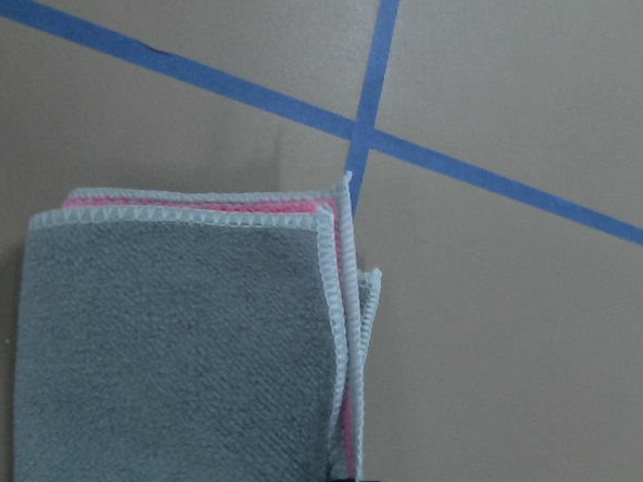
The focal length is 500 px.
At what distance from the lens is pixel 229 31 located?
217 mm

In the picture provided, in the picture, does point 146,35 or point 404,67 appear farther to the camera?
point 404,67

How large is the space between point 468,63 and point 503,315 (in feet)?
0.437

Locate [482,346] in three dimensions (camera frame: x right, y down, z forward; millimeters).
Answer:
(82, 54, 254)

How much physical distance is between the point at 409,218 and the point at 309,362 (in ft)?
0.320

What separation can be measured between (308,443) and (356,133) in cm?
13.8

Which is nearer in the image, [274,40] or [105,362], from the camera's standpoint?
[105,362]

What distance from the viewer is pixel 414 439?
23.7 centimetres

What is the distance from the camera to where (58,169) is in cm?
19.2

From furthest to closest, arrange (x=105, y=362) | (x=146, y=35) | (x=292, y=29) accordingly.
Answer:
(x=292, y=29)
(x=146, y=35)
(x=105, y=362)

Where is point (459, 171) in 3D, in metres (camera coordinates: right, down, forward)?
(0.070, -0.035, 0.256)

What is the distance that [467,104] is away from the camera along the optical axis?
260 mm

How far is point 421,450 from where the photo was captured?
9.38 inches

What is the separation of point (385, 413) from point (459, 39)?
19.2cm

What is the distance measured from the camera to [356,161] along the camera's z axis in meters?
0.236

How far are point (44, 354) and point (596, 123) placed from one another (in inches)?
11.90

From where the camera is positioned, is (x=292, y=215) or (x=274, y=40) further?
(x=274, y=40)

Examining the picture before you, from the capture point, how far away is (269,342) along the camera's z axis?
18.0cm

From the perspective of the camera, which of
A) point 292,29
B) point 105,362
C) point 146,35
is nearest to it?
point 105,362

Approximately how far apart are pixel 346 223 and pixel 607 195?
0.185 m

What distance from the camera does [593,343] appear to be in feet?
0.931

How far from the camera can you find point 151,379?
17.8cm

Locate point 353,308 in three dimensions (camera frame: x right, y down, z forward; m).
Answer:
(0.012, 0.025, 0.187)
